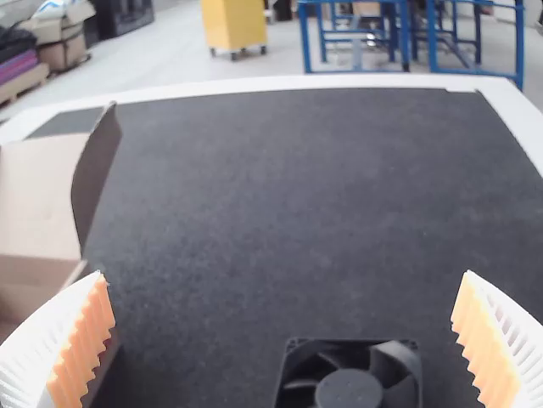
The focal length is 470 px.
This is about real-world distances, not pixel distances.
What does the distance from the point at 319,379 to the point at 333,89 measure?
29.28 inches

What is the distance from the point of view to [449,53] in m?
3.92

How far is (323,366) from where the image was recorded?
0.989ft

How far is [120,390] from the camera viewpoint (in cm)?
31.9

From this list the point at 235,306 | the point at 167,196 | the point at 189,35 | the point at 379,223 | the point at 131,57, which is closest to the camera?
the point at 235,306

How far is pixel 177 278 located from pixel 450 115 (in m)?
0.57

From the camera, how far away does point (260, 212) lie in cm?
53.3

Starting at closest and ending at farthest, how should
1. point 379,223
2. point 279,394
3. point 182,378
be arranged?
point 279,394 → point 182,378 → point 379,223

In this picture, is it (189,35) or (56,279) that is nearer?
(56,279)

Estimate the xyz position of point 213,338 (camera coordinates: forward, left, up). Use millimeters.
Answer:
(365, 52, -101)

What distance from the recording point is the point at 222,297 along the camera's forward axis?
16.15 inches

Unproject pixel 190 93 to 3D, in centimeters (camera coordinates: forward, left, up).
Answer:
(104.7, 20.4, 28.0)

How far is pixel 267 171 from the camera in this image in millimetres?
623

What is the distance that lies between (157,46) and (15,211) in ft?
18.22

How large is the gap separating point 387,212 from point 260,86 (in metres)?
0.62

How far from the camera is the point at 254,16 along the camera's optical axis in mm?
4196

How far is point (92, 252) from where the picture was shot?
49.2cm

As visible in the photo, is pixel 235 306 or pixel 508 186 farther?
pixel 508 186

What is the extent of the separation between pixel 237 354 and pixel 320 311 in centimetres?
8.0

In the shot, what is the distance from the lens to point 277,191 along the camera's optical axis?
1.873 feet

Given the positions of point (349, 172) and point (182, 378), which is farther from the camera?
point (349, 172)

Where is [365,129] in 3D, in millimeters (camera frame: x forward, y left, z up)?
(725, -138, 134)

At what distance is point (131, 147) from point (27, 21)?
15.833ft
